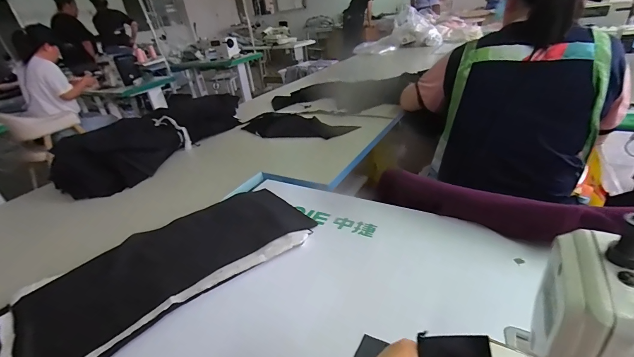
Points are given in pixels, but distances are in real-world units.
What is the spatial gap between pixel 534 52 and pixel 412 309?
63.5 centimetres

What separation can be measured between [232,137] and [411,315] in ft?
2.873

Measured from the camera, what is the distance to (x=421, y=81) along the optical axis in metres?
0.915

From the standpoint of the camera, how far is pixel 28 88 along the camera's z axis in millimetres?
2026

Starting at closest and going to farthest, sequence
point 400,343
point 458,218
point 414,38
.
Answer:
point 400,343 → point 458,218 → point 414,38

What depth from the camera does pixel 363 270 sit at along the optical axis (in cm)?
48.4

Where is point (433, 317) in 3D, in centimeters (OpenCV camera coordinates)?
(15.7, 18.7, 41.0)

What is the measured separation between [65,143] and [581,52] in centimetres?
127.0

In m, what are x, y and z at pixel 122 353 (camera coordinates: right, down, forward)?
(-0.264, 0.238, 0.413)

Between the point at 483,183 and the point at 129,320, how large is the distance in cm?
80.7

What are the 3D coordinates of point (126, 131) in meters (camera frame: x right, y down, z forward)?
(-0.583, -0.145, 0.932)

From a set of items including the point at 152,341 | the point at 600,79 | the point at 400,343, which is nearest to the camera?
the point at 400,343

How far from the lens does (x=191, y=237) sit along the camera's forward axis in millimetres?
563

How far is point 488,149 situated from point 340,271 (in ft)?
1.764

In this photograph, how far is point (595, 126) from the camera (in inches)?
26.63

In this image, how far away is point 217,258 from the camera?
0.537m

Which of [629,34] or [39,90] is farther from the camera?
[39,90]

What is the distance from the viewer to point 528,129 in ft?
2.375

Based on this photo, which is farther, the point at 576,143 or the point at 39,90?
the point at 39,90

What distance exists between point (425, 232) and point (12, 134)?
2.619 metres

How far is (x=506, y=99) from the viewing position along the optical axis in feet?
2.385

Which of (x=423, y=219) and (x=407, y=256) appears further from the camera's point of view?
(x=423, y=219)

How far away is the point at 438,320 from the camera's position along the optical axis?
0.404 meters
